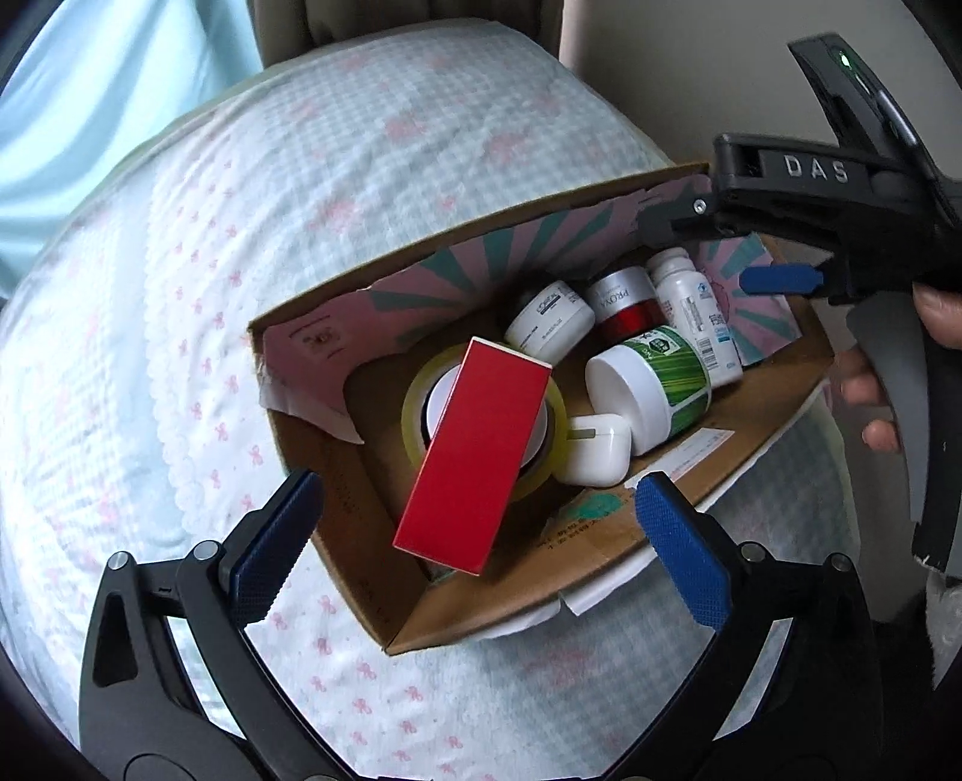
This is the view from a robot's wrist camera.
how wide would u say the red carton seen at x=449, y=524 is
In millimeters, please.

Around 40 millimeters.

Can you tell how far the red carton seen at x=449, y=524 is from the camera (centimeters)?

Around 14.7 centimeters.

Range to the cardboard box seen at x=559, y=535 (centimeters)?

Around 17.6 centimeters.

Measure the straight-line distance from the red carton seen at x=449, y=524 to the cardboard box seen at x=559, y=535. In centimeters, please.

Around 6.5 centimeters.

